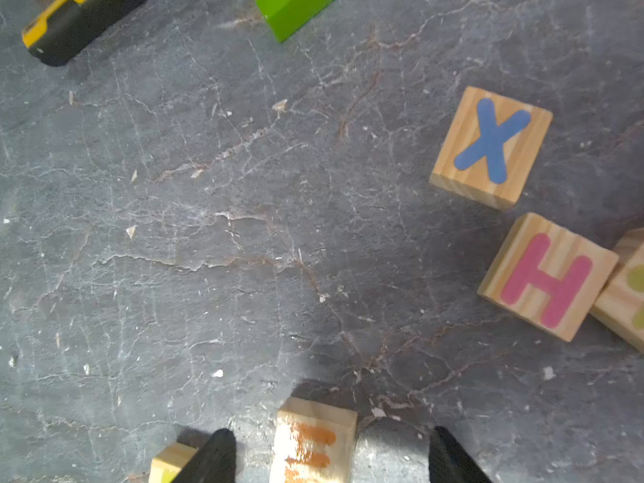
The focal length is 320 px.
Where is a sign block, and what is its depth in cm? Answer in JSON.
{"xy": [317, 428], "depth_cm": 11.9}
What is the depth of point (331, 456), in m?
0.12
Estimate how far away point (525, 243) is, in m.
0.10
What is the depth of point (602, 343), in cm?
11.4
